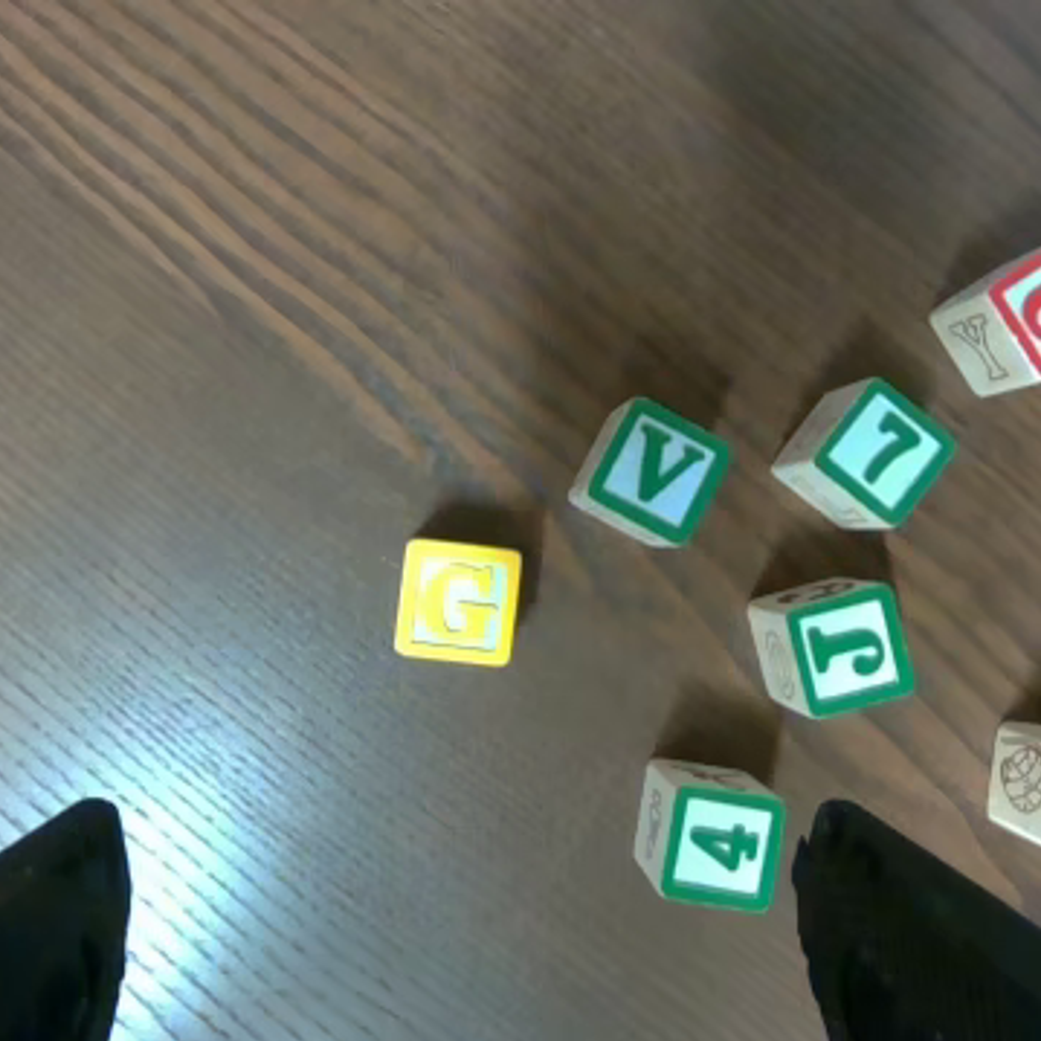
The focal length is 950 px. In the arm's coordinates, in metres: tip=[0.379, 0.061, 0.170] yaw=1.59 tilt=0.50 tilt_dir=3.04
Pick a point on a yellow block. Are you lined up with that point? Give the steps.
Yellow block: at (459, 595)
Spot straight below the gripper: (410, 663)
Offset right in the picture ≈ 0.012 m
Offset up in the picture ≈ 0.021 m
Picture right, in the arm's axes = (cos(yaw), sin(yaw)) = (cos(1.59), sin(1.59)) = (-0.019, 1.000)
Picture up, in the arm's axes = (-sin(yaw), cos(yaw)) = (-1.000, -0.019)
Move = offset right × picture right + offset up × picture up = 0.012 × (-0.019, 1.000) + 0.021 × (-1.000, -0.019) = (-0.021, 0.012) m
Target = tip + move = (0.379, 0.061) + (-0.021, 0.012) = (0.358, 0.073) m
Distance to move = √((-0.021)² + 0.012²) = 0.024 m
Lined up (within 0.02 m)? 0.024 ≥ 0.02, so no
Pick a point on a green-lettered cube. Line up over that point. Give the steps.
Green-lettered cube: at (711, 822)
Spot straight below the gripper: (410, 663)
Offset right in the picture ≈ 0.079 m
Offset up in the picture ≈ -0.039 m
Picture right, in the arm's axes = (cos(yaw), sin(yaw)) = (cos(1.59), sin(1.59)) = (-0.019, 1.000)
Picture up, in the arm's axes = (-sin(yaw), cos(yaw)) = (-1.000, -0.019)
Move = offset right × picture right + offset up × picture up = 0.079 × (-0.019, 1.000) + (-0.039) × (-1.000, -0.019) = (0.037, 0.080) m
Target = tip + move = (0.379, 0.061) + (0.037, 0.080) = (0.416, 0.141) m
Distance to move = √(0.037² + 0.080²) = 0.088 m
Already lined up (within 0.02 m)? 0.088 ≥ 0.02, so no
